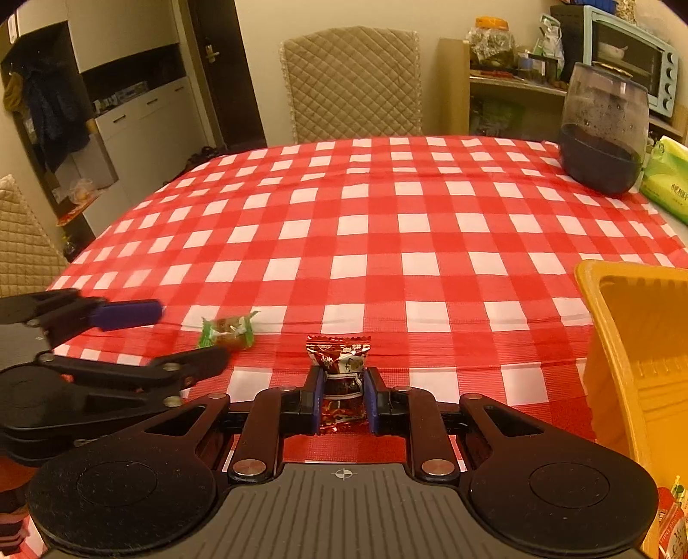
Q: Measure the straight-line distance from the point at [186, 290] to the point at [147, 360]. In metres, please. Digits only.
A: 0.073
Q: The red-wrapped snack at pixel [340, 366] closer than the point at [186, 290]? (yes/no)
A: Yes.
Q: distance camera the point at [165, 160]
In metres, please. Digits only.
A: 2.133
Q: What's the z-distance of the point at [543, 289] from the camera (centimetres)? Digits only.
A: 20.7
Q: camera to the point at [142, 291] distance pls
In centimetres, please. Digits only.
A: 26.5
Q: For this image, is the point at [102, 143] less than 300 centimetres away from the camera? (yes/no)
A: Yes.
